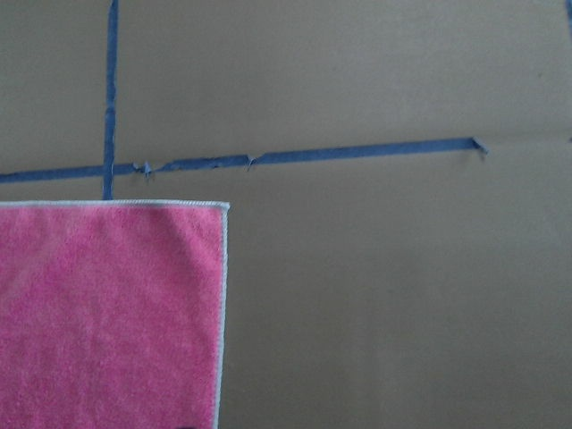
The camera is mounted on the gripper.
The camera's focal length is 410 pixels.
Could you estimate how far point (x=514, y=412) is from the camera? Reply in plain English.
Answer:
Somewhere near 293 mm.
Point (x=233, y=147) — depth? Reply in plain English.
Answer:
It's roughly 354 mm from the lens.
Is point (x=493, y=394) or point (x=263, y=141) the nearer one? Reply in plain English.
Answer:
Going with point (x=493, y=394).
Find the depth of point (x=526, y=204). Reply in plain English.
Answer:
Estimated at 315 mm.
camera to point (x=399, y=168) distance pls
Reply in plain English.
Answer:
About 332 mm.
From the camera, how far is point (x=328, y=182)? Reply in plain English.
Answer:
The depth is 338 mm.
